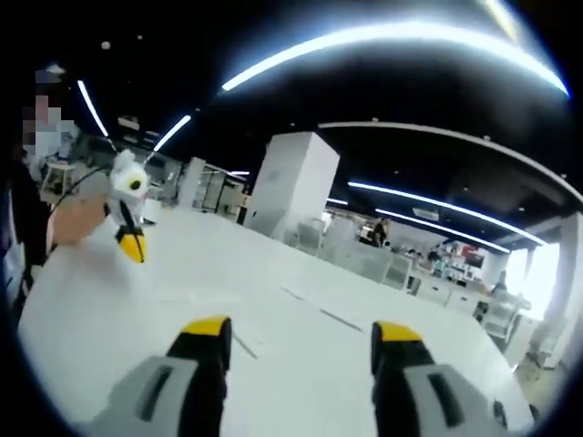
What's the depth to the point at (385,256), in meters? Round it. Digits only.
1.1
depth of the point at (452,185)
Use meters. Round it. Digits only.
3.0
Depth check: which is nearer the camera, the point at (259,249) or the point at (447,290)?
point at (259,249)
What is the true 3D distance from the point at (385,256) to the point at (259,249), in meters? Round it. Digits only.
0.7
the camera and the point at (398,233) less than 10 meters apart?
yes
